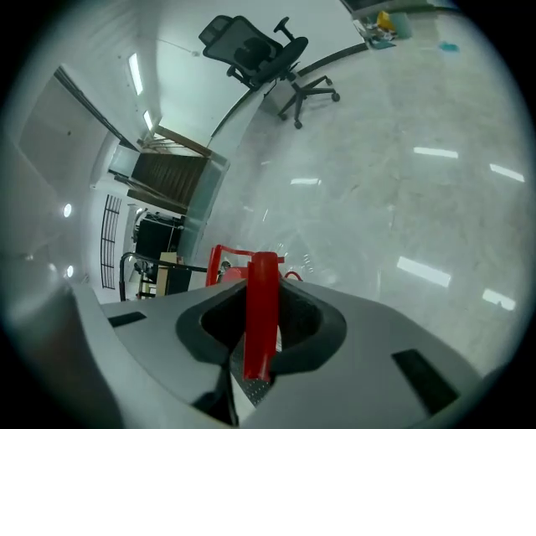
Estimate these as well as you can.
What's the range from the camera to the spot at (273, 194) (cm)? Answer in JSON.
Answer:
{"result_cm": 95.5}
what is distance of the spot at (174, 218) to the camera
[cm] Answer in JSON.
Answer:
{"result_cm": 245.6}
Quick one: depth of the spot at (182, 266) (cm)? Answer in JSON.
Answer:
{"result_cm": 66.3}
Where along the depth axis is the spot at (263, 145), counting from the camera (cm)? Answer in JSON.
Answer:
{"result_cm": 120.1}
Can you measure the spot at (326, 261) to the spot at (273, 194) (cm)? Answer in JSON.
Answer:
{"result_cm": 60.7}
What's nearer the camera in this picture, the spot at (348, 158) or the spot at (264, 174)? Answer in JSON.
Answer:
{"result": "spot at (348, 158)"}
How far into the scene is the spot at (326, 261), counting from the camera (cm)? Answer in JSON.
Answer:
{"result_cm": 53.9}
